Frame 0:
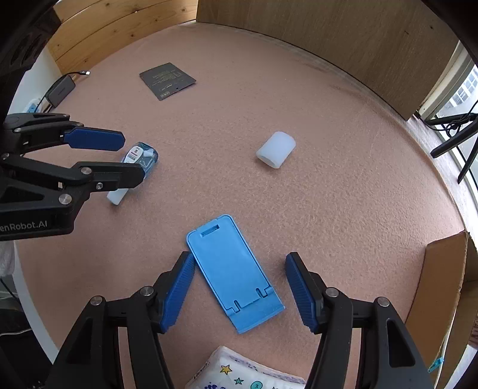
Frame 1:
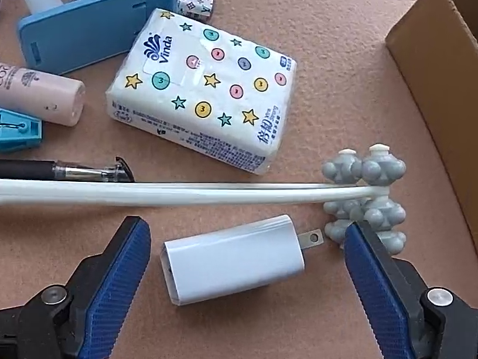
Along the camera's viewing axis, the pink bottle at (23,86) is 5.1 in out.
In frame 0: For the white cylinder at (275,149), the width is 0.8 in.
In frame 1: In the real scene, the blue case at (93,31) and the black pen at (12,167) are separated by 2.8 in, point to point.
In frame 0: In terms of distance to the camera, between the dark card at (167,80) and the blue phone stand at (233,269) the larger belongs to the dark card.
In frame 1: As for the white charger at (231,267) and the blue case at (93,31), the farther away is the blue case.
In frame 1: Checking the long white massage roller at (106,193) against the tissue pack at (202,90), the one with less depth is the long white massage roller.
